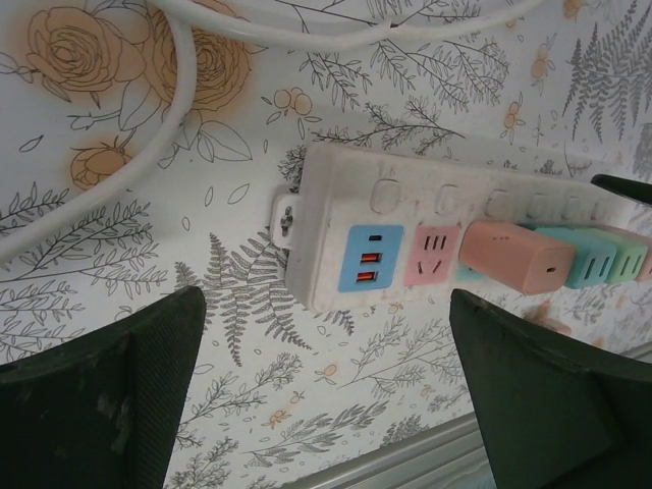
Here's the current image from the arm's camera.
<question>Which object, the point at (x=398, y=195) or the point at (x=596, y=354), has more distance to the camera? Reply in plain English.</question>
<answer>The farther one is the point at (x=398, y=195).</answer>
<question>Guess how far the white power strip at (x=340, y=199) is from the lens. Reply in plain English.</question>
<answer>0.172 metres, roughly.</answer>
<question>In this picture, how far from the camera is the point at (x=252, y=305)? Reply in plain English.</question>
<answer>Its depth is about 0.206 metres.</answer>
